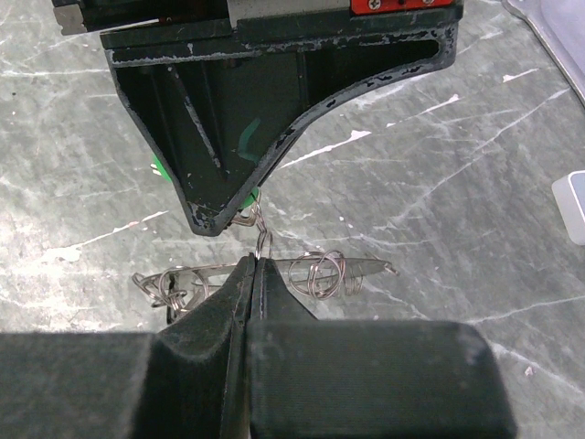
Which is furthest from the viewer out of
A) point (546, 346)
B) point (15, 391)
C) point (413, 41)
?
point (546, 346)

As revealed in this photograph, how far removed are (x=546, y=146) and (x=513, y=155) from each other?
4.2 cm

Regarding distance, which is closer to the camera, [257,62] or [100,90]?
[257,62]

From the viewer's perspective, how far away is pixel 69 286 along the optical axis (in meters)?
0.321

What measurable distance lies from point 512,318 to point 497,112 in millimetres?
217

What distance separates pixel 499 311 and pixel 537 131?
0.668 ft

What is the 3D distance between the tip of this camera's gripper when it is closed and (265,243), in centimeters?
20.6

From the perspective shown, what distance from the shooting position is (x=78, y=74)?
38.2 centimetres

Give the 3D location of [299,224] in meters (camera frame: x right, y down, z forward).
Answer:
(0.006, 0.005, 0.364)

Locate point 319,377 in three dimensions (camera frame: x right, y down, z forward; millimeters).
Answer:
(2, 12, 31)

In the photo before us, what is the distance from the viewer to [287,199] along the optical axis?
1.214 ft

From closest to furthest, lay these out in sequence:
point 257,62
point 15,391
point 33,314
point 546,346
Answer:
point 15,391, point 257,62, point 33,314, point 546,346

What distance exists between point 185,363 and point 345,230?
331 millimetres

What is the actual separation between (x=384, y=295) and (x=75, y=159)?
307 millimetres

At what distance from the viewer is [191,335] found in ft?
0.250

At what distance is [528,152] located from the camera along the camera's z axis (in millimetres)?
422

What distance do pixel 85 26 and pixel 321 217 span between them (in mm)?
288

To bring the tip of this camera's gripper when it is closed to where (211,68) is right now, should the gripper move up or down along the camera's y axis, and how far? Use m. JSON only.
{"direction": "up", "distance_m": 0.066}

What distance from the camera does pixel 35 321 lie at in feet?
1.015

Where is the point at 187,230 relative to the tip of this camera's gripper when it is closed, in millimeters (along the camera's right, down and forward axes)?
(-80, -8, 200)

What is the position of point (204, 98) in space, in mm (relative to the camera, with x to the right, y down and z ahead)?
(-29, -40, 130)

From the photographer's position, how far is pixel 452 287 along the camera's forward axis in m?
0.365

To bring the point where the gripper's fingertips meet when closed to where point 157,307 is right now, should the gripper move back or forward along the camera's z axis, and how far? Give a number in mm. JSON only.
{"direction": "forward", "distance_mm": 177}

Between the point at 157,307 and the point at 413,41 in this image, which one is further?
the point at 157,307

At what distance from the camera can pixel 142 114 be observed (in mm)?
131

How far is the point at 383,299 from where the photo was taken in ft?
1.159

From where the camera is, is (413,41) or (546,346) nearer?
(413,41)
